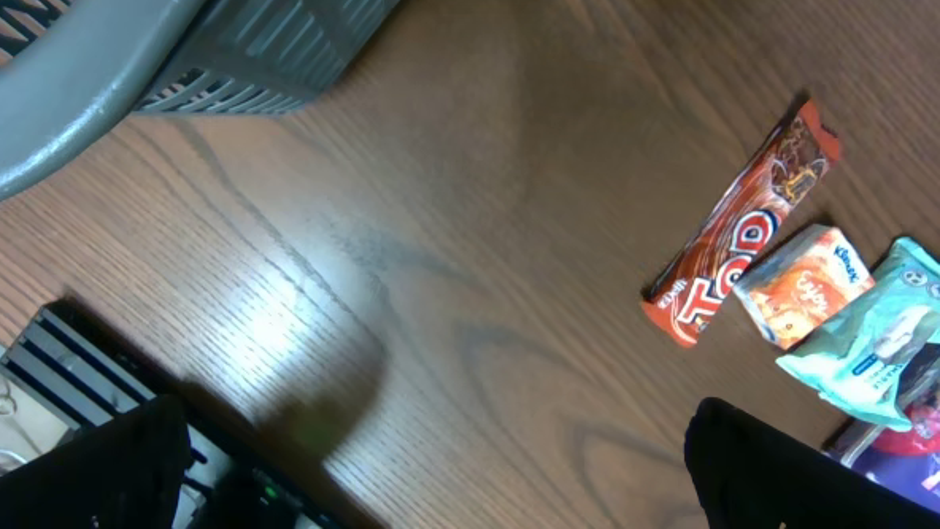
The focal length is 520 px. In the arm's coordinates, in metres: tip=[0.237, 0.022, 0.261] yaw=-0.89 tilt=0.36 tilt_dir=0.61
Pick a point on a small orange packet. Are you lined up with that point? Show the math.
Small orange packet: at (793, 291)
Where the gripper would land: (424, 253)
Gap right in the image ≈ 0.241 m
Gap up in the image ≈ -0.018 m
Image right, in the arm's axes = (cos(yaw), sin(yaw)) = (cos(-0.89), sin(-0.89)) = (0.629, -0.777)
Image up, in the arm's axes = (-sin(yaw), cos(yaw)) = (0.777, 0.629)
Move = gap right · image right + gap up · image up = 0.241 · (0.629, -0.777) + (-0.018) · (0.777, 0.629) = (0.138, -0.199) m
Goal = tip + move = (0.237, 0.022) + (0.138, -0.199) = (0.375, -0.177) m
Length of the move = √(0.138² + (-0.199)²) = 0.242 m
Lined up (within 0.02 m)? 0.242 ≥ 0.02, so no
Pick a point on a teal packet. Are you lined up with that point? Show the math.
Teal packet: at (878, 339)
Where the gripper would land: (424, 253)
Gap right in the image ≈ 0.297 m
Gap up in the image ≈ -0.048 m
Image right, in the arm's axes = (cos(yaw), sin(yaw)) = (cos(-0.89), sin(-0.89)) = (0.629, -0.777)
Image up, in the arm's axes = (-sin(yaw), cos(yaw)) = (0.777, 0.629)
Move = gap right · image right + gap up · image up = 0.297 · (0.629, -0.777) + (-0.048) · (0.777, 0.629) = (0.150, -0.261) m
Goal = tip + move = (0.237, 0.022) + (0.150, -0.261) = (0.387, -0.239) m
Length of the move = √(0.150² + (-0.261)²) = 0.301 m
Lined up (within 0.02 m)? 0.301 ≥ 0.02, so no
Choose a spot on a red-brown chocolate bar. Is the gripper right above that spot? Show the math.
Red-brown chocolate bar: at (797, 154)
Where the gripper would land: (424, 253)
Gap right in the image ≈ 0.246 m
Gap up in the image ≈ 0.071 m
Image right, in the arm's axes = (cos(yaw), sin(yaw)) = (cos(-0.89), sin(-0.89)) = (0.629, -0.777)
Image up, in the arm's axes = (-sin(yaw), cos(yaw)) = (0.777, 0.629)
Move = gap right · image right + gap up · image up = 0.246 · (0.629, -0.777) + 0.071 · (0.777, 0.629) = (0.210, -0.146) m
Goal = tip + move = (0.237, 0.022) + (0.210, -0.146) = (0.447, -0.124) m
Length of the move = √(0.210² + (-0.146)²) = 0.256 m
Lined up (within 0.02 m)? 0.256 ≥ 0.02, so no
